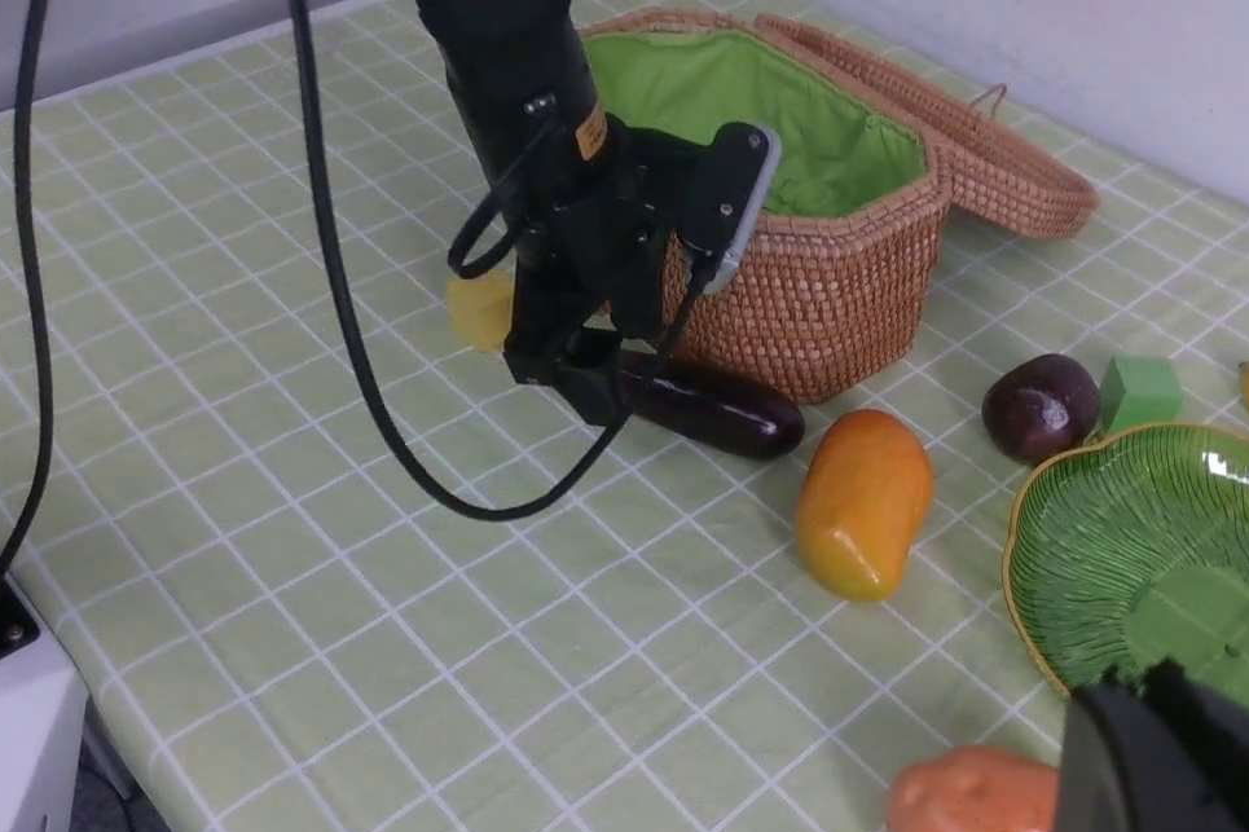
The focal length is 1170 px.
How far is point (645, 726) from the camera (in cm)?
55.3
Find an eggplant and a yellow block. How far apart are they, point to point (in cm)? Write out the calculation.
Eggplant: pixel (1042, 405), depth ≈ 65.4 cm
Yellow block: pixel (478, 299), depth ≈ 71.9 cm
Gap across the image ≈ 33.2 cm
Depth gap = 71.9 − 65.4 = 6.5 cm
Distance = √(gap across the image² + depth gap²) = √(33.2² + 6.5²) = 33.8 cm
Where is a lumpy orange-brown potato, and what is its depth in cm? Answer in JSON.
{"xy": [972, 800], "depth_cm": 47.3}
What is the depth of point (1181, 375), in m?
0.752
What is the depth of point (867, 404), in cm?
71.9
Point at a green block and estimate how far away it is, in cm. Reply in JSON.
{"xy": [1139, 383], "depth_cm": 69.3}
